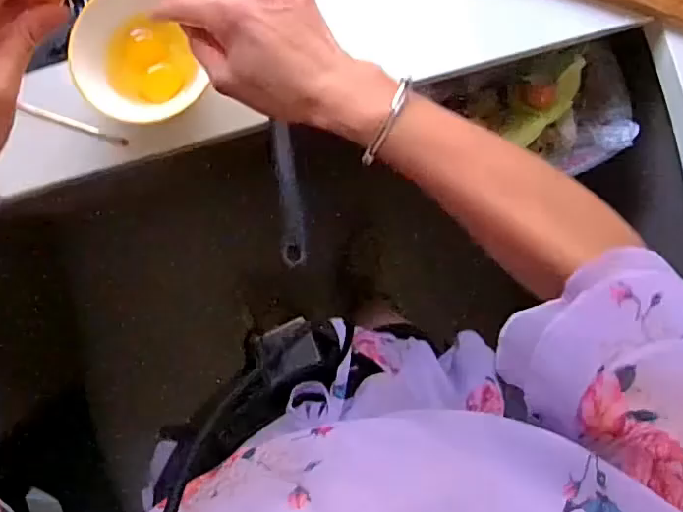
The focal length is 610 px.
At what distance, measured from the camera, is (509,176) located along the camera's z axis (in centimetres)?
34.2

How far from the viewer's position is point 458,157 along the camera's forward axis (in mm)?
341

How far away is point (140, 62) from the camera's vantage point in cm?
51.0

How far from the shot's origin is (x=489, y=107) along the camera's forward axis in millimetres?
692

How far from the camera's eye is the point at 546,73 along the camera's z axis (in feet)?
2.265
